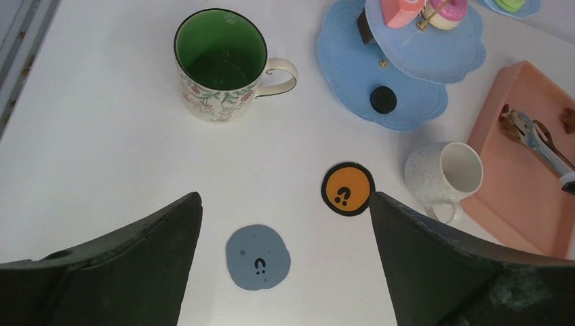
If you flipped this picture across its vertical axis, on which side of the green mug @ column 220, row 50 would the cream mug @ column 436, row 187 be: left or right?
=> Left.
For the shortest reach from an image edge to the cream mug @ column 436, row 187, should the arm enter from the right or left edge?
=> Right.
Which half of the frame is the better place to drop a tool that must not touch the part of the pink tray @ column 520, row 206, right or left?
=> Left.
